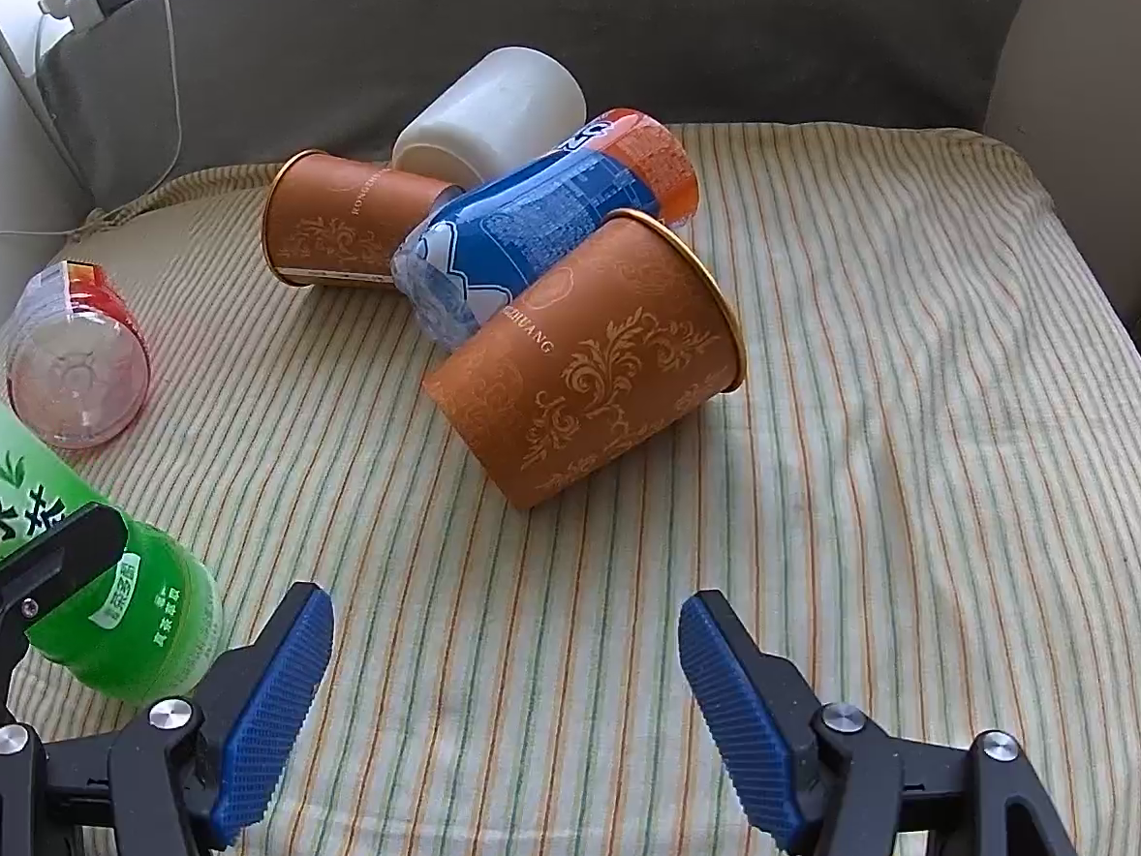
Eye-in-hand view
The copper cup @ (628,335): how wide?
0.057 m.

If you measured the copper cup @ (628,335) with a tape, what would you get along its longest side?
0.084 m.

When you look at this photo, can you tell me which of the two, the striped cushion @ (944,501) or the white cup @ (514,104), is positioned farther away from the camera that took it?
The white cup.

Estimate how far the white cup @ (514,104) lies from the copper cup @ (628,335) in the physical scene.
0.171 m.

